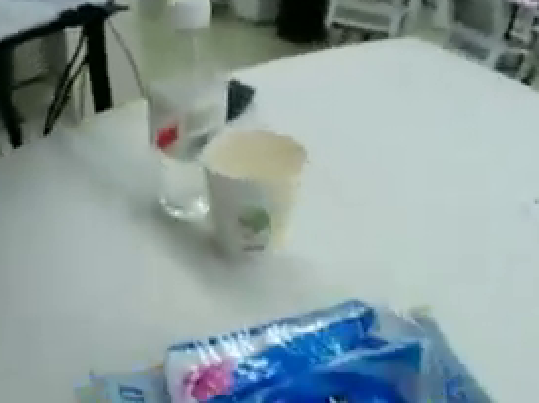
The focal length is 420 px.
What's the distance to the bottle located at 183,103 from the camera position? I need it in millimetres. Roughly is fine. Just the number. 275
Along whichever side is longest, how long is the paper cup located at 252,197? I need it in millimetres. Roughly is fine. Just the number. 90
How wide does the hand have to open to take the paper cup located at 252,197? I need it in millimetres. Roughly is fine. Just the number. 57
